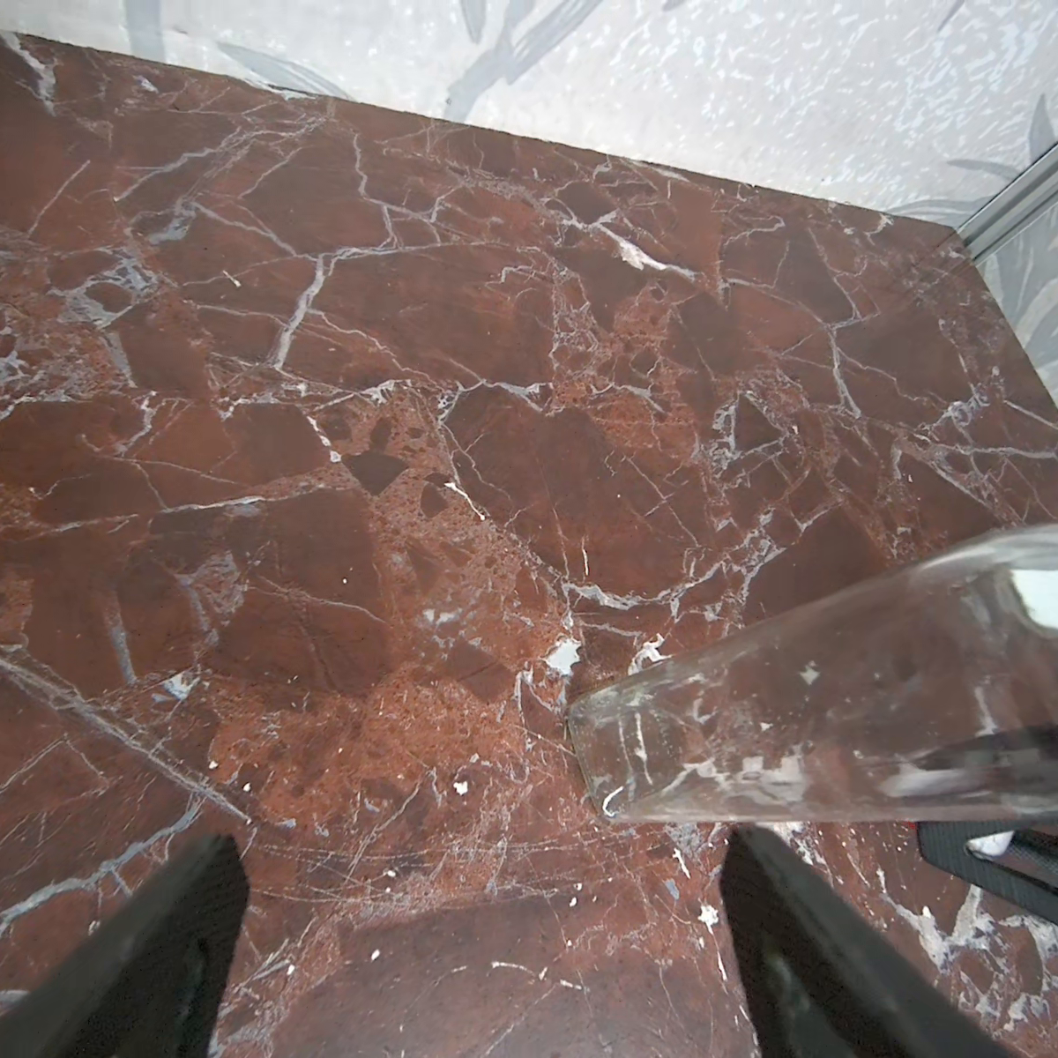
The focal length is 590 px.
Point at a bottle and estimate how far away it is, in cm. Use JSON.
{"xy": [1034, 674], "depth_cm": 12.3}
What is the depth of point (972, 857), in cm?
22.4
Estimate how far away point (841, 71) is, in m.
0.482
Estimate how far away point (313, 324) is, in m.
0.327
